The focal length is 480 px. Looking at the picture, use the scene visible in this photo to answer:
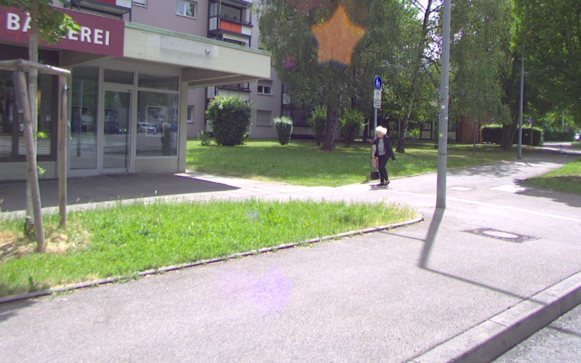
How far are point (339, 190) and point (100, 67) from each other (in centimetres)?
691

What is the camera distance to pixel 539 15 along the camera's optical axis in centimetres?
1463

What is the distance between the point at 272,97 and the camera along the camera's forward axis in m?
44.1

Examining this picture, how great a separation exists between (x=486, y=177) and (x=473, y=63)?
10.5 m

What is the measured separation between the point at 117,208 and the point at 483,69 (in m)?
19.4

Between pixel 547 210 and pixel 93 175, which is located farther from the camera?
pixel 93 175

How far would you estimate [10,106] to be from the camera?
17857 millimetres

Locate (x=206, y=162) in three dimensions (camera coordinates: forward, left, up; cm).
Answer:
(1634, 288, 64)

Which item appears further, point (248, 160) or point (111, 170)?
point (248, 160)

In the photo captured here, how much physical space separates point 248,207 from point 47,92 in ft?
25.8

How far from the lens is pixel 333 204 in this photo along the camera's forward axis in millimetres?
8192

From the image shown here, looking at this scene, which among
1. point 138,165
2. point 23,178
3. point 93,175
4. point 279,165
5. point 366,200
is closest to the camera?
point 366,200

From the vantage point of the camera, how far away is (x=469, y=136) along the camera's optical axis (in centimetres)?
4436

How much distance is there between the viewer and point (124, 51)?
9650 mm

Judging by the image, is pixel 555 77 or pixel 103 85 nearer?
pixel 103 85

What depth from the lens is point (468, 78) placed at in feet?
77.4

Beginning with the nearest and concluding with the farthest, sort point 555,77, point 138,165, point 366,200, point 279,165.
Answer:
1. point 366,200
2. point 138,165
3. point 279,165
4. point 555,77

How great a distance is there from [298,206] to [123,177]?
612cm

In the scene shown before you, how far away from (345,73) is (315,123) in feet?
21.6

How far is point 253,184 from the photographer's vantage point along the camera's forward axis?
1209 centimetres

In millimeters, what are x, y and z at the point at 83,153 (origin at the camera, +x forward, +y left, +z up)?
(14299, 6341, 822)

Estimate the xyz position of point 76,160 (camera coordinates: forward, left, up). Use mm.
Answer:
(14206, 6495, 624)

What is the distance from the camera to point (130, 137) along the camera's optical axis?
42.0 ft
